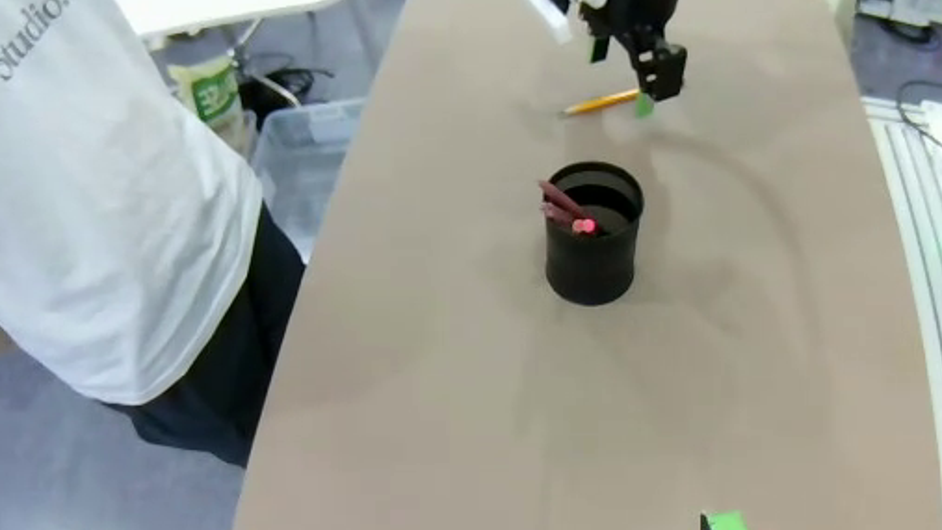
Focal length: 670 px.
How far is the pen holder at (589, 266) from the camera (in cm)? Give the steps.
Actual size: about 12.4 cm
Opposite edges: (582, 304), (601, 162)
Apparent size = sqrt((601 - 582)^2 + (304 - 162)^2) = 143 px
Depth = focal length * actual size / apparent size = 670 * 12.4 / 143 = 58.1 cm
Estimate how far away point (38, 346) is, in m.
0.610
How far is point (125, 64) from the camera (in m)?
0.543
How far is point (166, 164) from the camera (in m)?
0.619
